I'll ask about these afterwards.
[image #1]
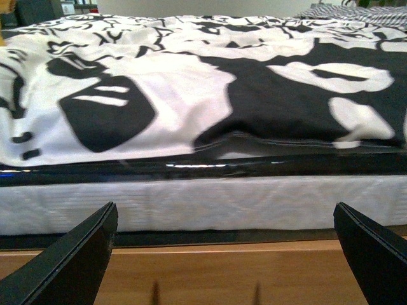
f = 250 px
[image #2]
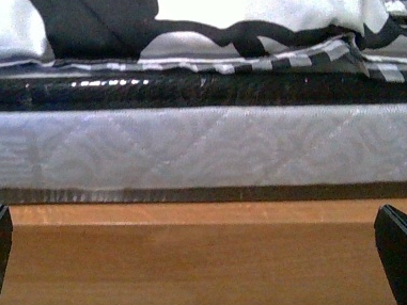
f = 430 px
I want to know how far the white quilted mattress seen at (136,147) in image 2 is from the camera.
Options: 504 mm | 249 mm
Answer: 249 mm
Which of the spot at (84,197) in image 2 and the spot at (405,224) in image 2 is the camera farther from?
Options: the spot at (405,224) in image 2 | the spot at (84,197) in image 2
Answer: the spot at (84,197) in image 2
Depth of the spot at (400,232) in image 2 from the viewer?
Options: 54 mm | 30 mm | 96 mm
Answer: 96 mm
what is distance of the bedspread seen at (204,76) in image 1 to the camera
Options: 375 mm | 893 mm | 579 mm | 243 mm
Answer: 243 mm
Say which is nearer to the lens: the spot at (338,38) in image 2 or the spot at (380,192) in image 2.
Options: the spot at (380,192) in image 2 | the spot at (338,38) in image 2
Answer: the spot at (338,38) in image 2
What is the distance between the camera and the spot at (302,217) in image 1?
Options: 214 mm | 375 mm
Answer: 214 mm
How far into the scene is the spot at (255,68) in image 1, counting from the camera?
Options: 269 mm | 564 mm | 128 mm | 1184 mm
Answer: 269 mm
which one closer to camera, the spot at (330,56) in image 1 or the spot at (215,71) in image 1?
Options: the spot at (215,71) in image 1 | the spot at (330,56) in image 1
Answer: the spot at (215,71) in image 1
